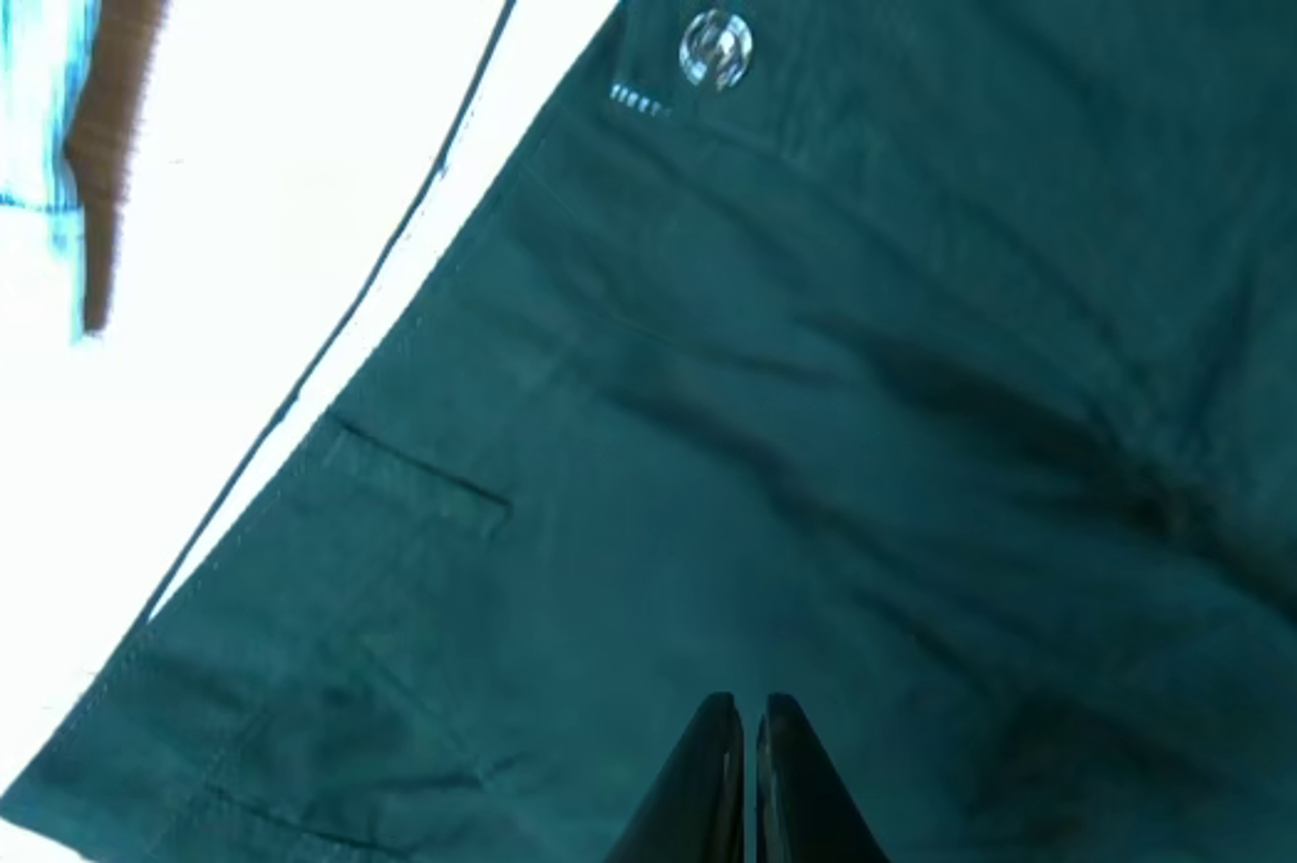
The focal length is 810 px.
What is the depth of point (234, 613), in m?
0.223
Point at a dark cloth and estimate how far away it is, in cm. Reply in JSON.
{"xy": [958, 373], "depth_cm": 20.9}
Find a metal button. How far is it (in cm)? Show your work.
Pixel: (715, 45)
Endpoints: (680, 40), (749, 57)
Span in pixels = sqrt((749 - 680)**2 + (57 - 40)**2) = 71 px
Actual span ~ 1.6 cm
Distance = focal length * actual span / span in pixels = 810 * 1.6 / 71 = 18.3 cm
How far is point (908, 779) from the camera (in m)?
0.236
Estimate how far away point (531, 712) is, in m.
0.229
